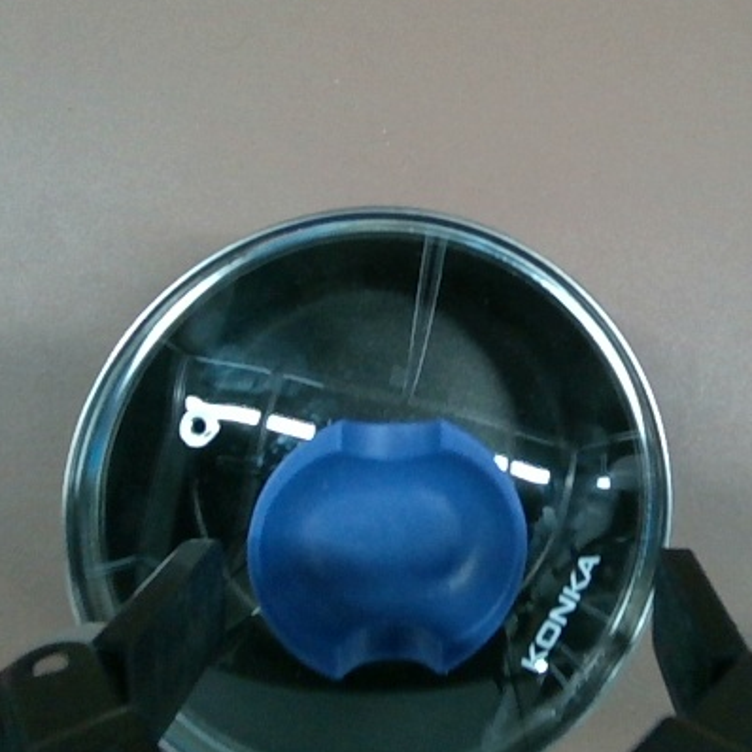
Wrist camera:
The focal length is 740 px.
Query: would 10 in of forward travel leave the gripper short of the lid @ (444,307)
(A) No (B) Yes
Result: (A) No
Query: In the wrist cam, what up/down offset separates the end effector's pointing axis from the lid @ (444,307)?
(A) down 2.1 in (B) up 2.1 in
Result: (B) up 2.1 in
